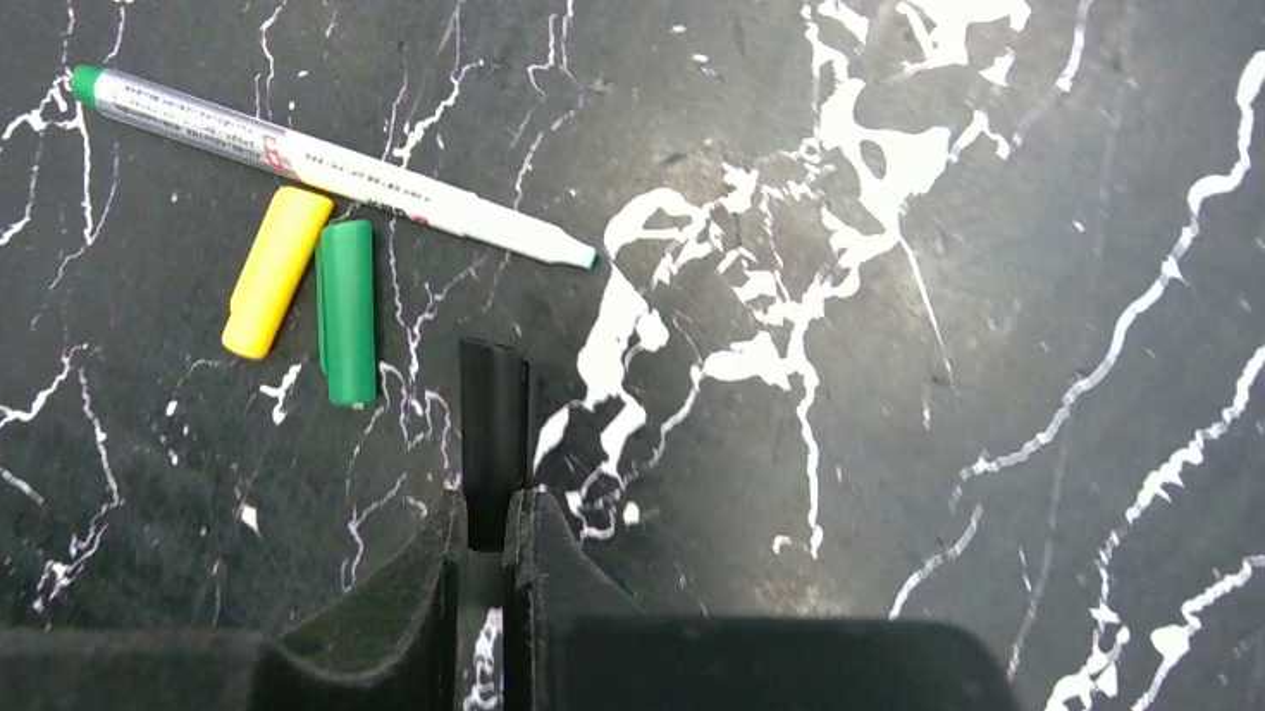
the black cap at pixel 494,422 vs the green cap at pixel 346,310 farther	The green cap.
